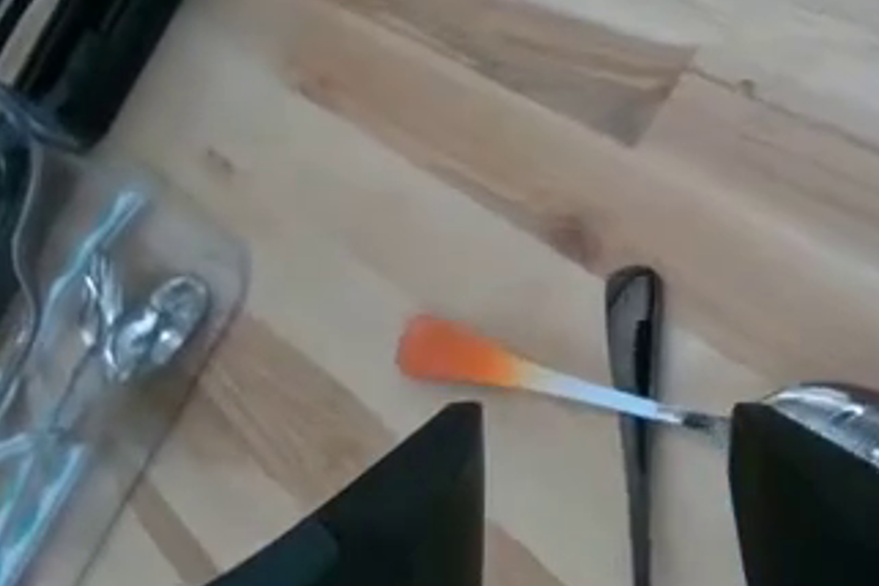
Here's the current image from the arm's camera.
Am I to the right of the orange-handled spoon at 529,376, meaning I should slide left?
Yep
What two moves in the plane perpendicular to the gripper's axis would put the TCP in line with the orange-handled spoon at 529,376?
1 cm left; 8 cm down
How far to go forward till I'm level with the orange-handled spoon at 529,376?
About 18 cm
